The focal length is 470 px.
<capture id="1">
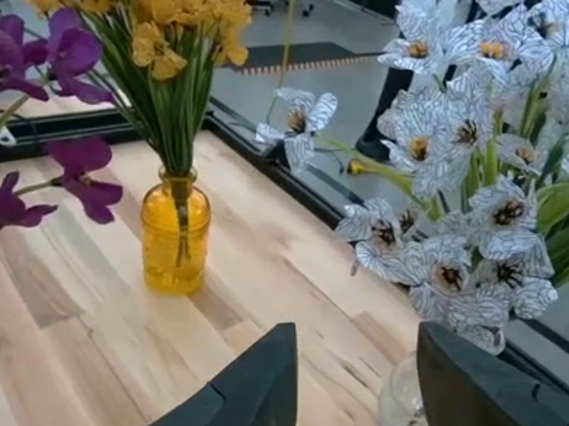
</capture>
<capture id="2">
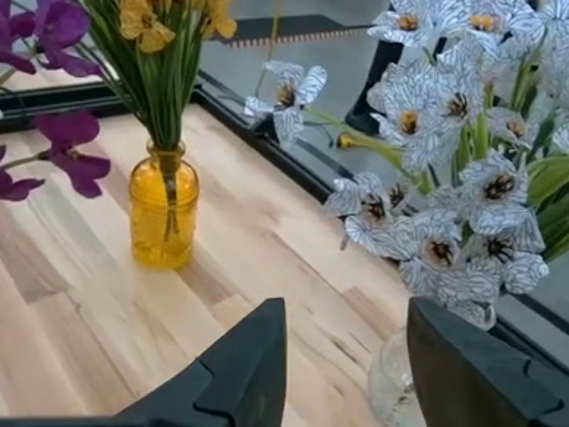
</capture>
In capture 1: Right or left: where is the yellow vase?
left
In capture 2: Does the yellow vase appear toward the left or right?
left
